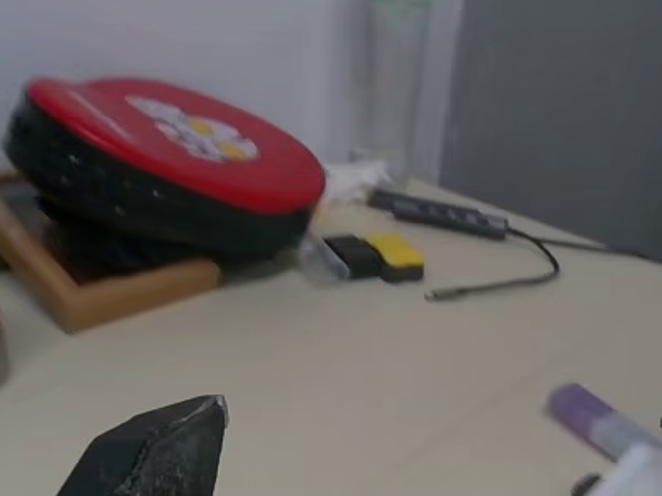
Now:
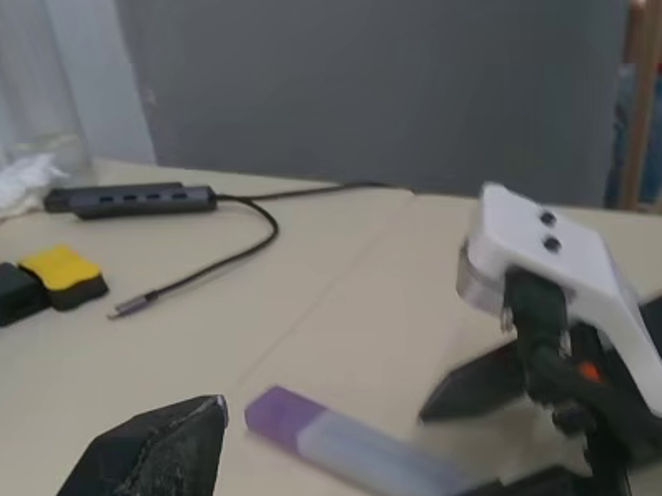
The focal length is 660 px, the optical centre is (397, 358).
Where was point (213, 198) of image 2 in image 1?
[506, 231]
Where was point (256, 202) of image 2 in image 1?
[541, 243]
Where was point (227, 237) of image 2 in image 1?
[517, 263]
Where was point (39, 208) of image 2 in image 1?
[362, 201]
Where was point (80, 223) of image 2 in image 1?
[396, 221]
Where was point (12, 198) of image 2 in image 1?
[347, 188]
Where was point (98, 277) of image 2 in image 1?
[422, 265]
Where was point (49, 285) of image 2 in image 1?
[388, 261]
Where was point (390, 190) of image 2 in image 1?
[657, 264]
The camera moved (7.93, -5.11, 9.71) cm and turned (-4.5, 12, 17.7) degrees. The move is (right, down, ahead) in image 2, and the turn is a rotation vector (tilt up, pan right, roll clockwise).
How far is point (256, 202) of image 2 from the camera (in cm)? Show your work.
In image 1: (541, 243)
Lens distortion: small
Corrected for the turn = (541, 243) rotated by (4.5, -12, -17.7) degrees = (354, 174)
Parallax in x = 354 − 256 = 98 px
Pixels from centre = 354 − 397 = -43 px
Depth = (focal length × move right − pixels from centre × move ahead) / parallax = (660 × 7.93 − (-43) × 9.71) / 98 = (5233.8 − (-417.53)) / 98 = 5651.33 / 98 = 57.7 cm
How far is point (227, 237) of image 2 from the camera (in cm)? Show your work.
In image 1: (517, 263)
Lens distortion: small
Corrected for the turn = (517, 263) rotated by (4.5, -12, -17.7) degrees = (338, 200)
Parallax in x = 338 − 227 = 111 px
Pixels from centre = 338 − 397 = -59 px
Depth = (focal length × move right − pixels from centre × move ahead) / parallax = (660 × 7.93 − (-59) × 9.71) / 111 = (5233.8 − (-572.89)) / 111 = 5806.69 / 111 = 52.3 cm
